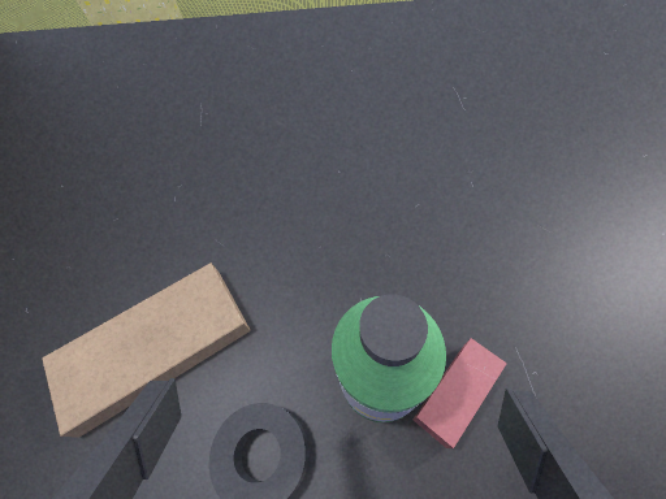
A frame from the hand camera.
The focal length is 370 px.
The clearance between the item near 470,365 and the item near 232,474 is 8 centimeters.
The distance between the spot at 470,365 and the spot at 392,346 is 13 centimeters.
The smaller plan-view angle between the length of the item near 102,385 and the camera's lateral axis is 33 degrees.
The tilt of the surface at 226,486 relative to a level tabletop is 0 degrees.
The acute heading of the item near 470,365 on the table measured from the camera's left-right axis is 50 degrees.
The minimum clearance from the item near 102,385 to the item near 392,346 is 8 centimeters.
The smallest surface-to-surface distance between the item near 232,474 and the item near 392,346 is 4 centimeters.
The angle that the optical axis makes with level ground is 61 degrees.
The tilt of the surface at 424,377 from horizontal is 57 degrees.
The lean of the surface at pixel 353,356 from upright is 33 degrees.
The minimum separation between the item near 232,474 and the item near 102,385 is 5 centimeters.
